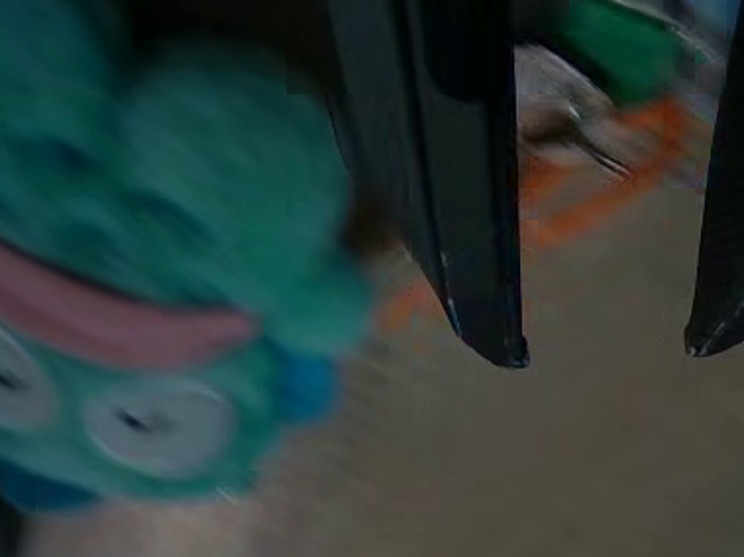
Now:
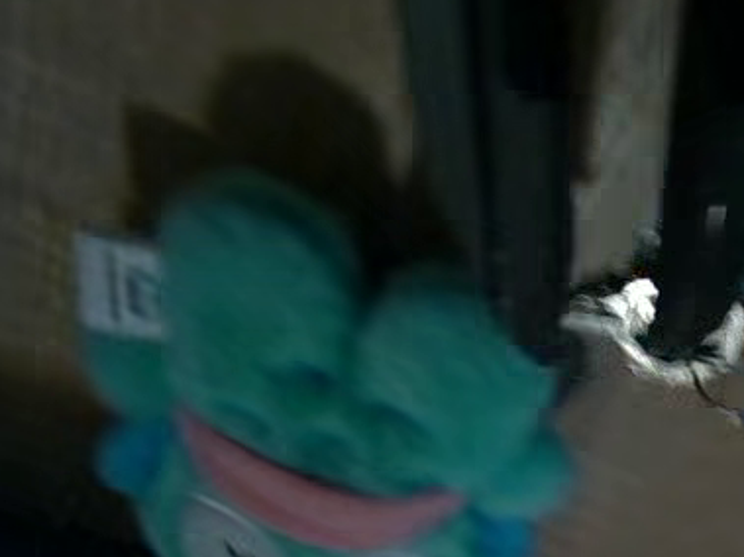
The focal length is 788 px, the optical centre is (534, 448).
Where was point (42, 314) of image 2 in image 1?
out of view
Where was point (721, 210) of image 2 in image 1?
on the gripper
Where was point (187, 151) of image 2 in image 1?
out of view
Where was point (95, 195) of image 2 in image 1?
out of view
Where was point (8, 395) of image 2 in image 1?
out of view
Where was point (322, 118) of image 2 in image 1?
out of view
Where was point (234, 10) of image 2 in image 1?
out of view
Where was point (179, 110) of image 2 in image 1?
out of view
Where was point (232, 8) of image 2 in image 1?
out of view
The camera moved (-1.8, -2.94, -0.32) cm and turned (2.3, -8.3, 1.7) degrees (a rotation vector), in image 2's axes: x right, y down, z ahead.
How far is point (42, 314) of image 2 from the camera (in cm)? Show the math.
Same point in image 1: out of view, so can't triangulate
Depth by eye: about 15.4 cm
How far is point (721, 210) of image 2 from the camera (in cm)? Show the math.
Same point in image 1: it moves with the camera, so can't triangulate
Depth by eye: about 7.7 cm
